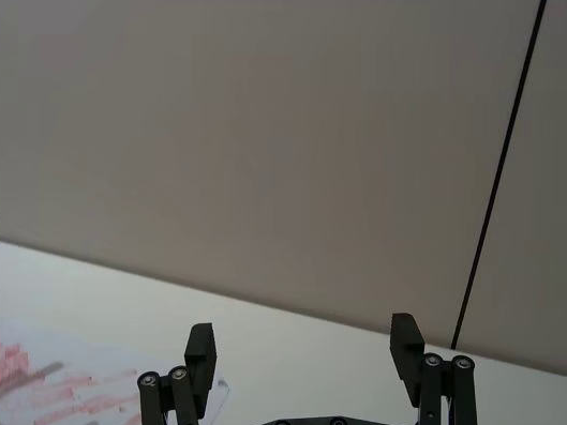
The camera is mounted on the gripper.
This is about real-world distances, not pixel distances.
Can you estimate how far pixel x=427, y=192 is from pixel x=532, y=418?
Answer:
about 214mm
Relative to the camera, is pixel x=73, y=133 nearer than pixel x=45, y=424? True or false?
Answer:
false
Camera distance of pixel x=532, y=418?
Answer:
about 350mm
